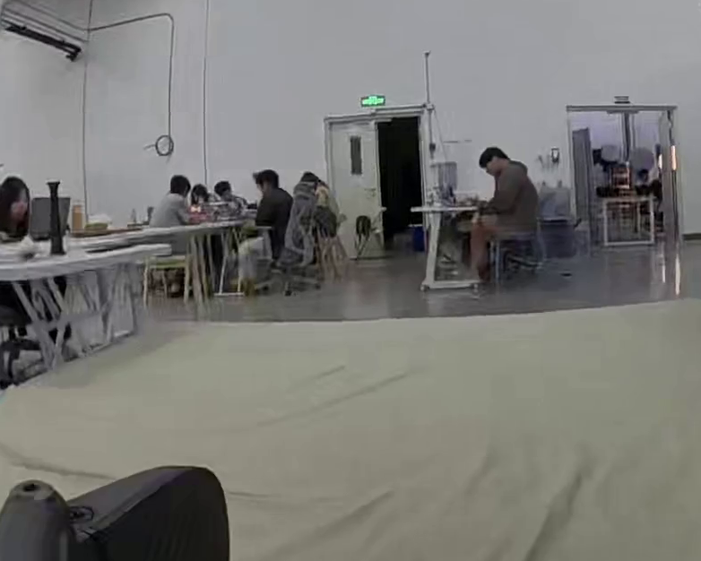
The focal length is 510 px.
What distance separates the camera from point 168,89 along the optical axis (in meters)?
7.520

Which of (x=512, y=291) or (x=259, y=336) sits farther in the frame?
(x=512, y=291)

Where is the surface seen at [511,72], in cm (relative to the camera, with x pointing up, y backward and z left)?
(292.8, -647.1, -216.3)

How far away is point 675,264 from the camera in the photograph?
15.359 feet

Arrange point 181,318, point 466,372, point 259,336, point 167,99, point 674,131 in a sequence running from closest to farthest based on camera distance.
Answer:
point 466,372, point 259,336, point 181,318, point 674,131, point 167,99

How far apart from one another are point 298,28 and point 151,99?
2.643m

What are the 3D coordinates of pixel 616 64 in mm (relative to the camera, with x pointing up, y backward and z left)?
(3095, -6115, -3685)

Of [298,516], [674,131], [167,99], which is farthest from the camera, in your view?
[167,99]

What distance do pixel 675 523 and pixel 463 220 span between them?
438.3 centimetres

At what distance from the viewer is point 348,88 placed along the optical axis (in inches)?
275.42

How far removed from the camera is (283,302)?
183.42 inches

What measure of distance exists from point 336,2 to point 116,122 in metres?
4.058

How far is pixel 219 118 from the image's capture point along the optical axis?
744.0cm

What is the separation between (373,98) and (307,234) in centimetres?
296.8

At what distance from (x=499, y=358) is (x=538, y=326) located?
0.909 ft

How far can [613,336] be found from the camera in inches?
40.20

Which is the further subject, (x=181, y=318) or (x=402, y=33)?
(x=402, y=33)

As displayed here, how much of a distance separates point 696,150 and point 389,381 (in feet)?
24.141

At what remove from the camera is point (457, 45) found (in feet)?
21.576

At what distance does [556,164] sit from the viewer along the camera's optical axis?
6.535 metres

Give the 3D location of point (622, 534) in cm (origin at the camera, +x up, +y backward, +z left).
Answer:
(-25.2, -40.2, -24.1)

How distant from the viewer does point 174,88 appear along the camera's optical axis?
750.0 cm

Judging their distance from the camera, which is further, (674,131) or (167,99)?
(167,99)
